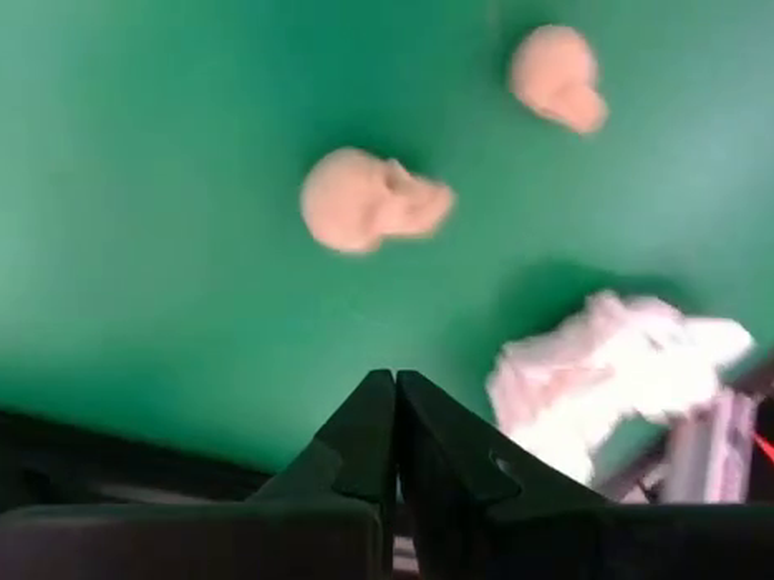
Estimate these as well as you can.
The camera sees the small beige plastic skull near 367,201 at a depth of 12.3cm.
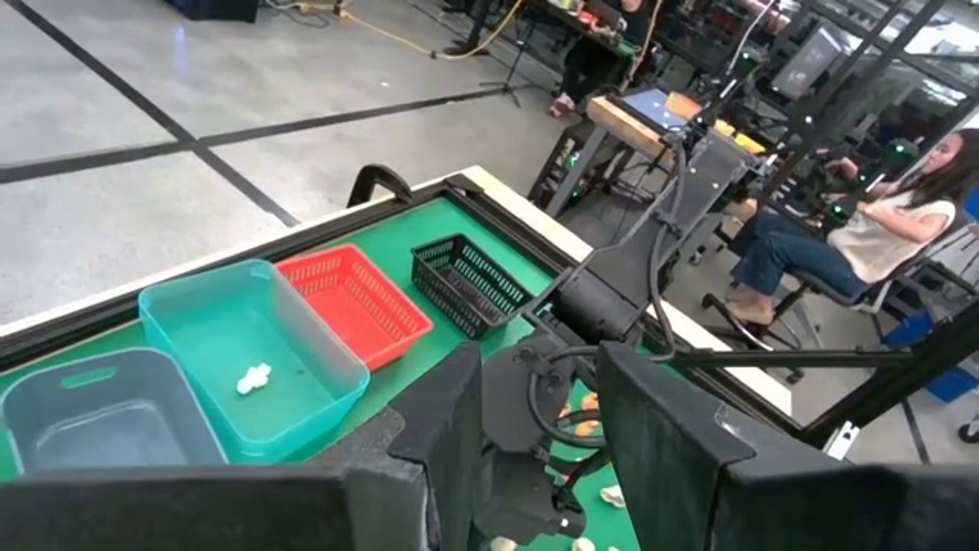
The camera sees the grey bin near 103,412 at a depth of 39.8cm.
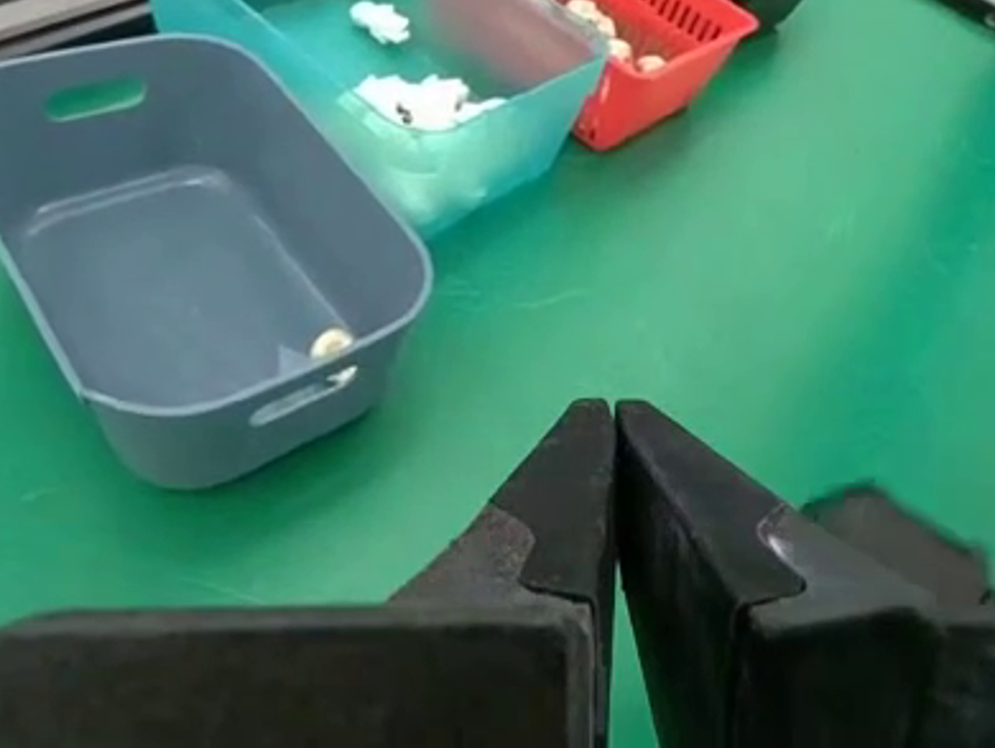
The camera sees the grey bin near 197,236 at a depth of 30.9cm.
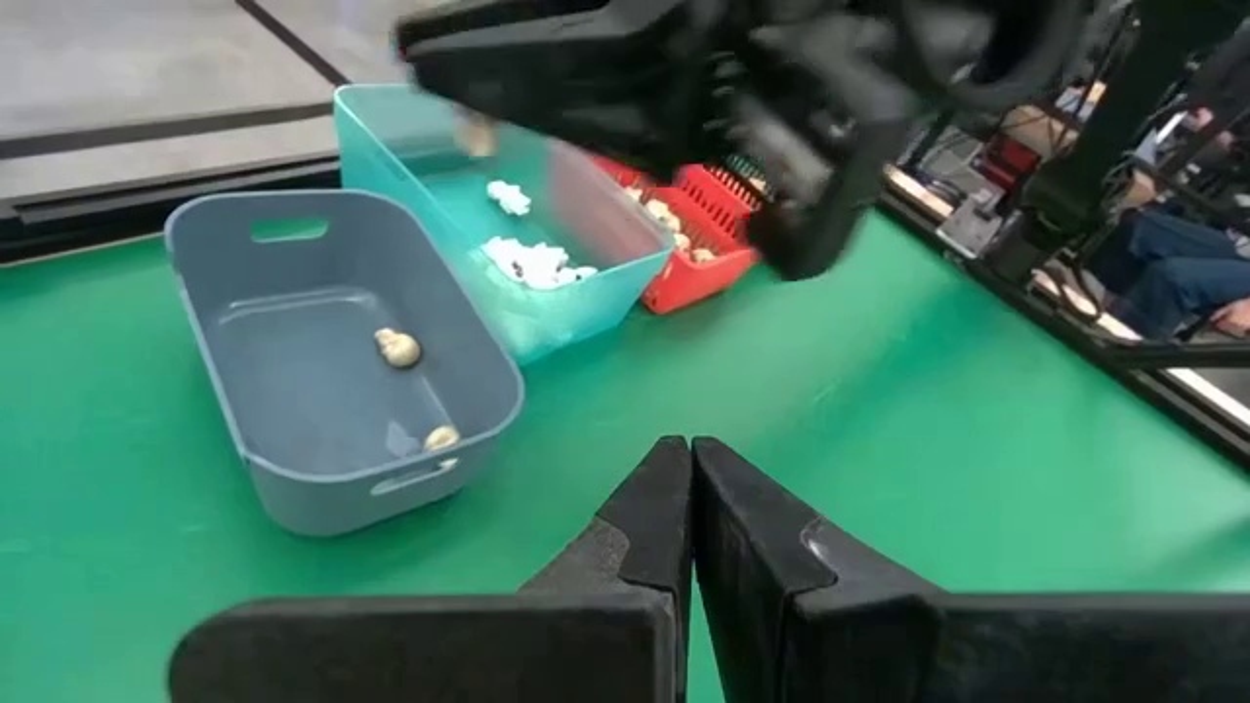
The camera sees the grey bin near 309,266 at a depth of 30.9cm.
